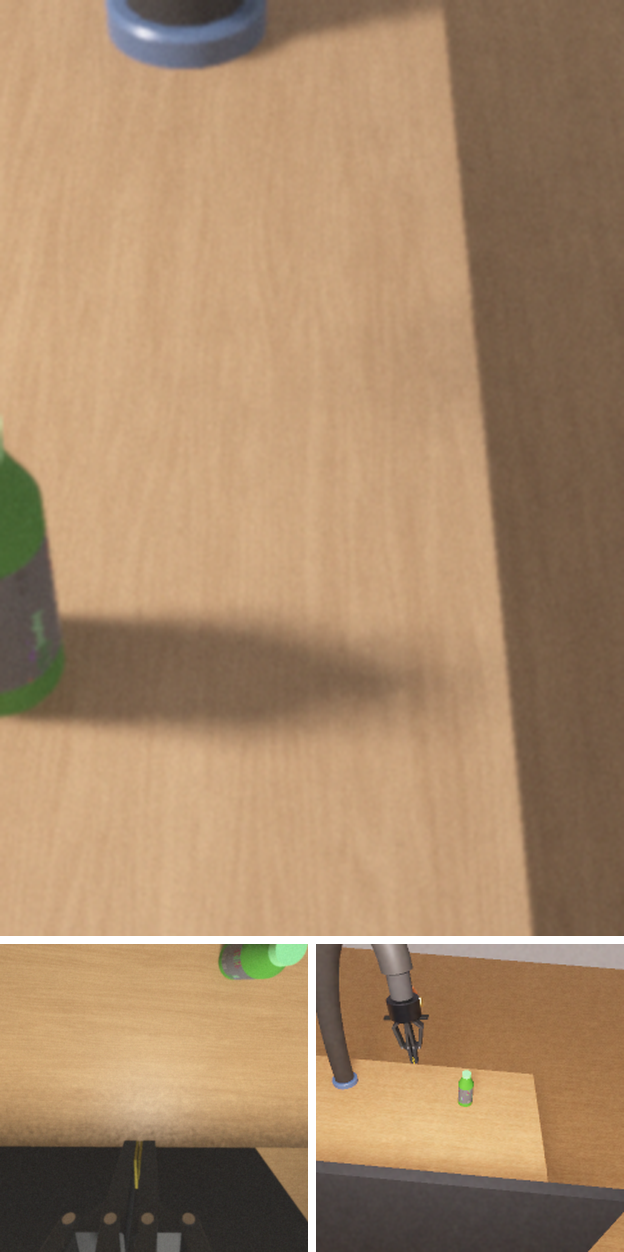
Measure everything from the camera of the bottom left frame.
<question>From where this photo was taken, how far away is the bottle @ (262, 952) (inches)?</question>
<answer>About 8.7 inches.</answer>
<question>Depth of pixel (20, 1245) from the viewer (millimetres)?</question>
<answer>It's roughly 452 millimetres from the lens.</answer>
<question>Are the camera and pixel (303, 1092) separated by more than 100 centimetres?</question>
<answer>Nope.</answer>
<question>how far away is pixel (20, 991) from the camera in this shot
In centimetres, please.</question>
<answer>Looks like 32.2 centimetres.</answer>
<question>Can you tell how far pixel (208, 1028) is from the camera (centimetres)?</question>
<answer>It's about 36.1 centimetres away.</answer>
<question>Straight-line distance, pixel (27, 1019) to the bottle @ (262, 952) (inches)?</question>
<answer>roughly 12.5 inches</answer>
